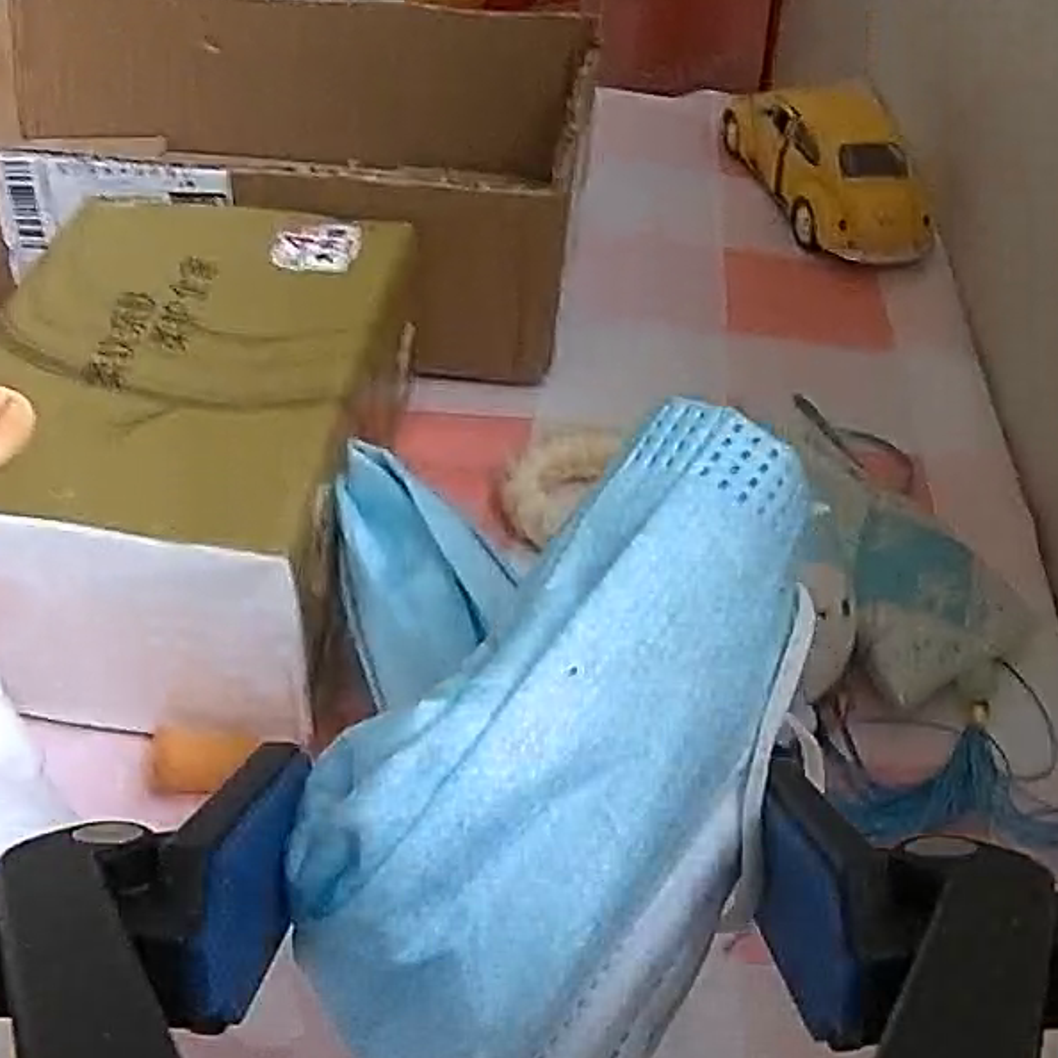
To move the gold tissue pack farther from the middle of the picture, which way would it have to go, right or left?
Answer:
left
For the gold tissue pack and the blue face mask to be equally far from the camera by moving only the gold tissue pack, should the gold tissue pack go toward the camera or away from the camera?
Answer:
toward the camera
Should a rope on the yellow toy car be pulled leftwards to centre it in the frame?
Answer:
yes
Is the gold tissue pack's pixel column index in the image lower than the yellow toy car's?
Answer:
yes
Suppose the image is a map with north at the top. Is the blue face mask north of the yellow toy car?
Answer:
no
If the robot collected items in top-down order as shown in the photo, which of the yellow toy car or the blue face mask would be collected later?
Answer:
the blue face mask
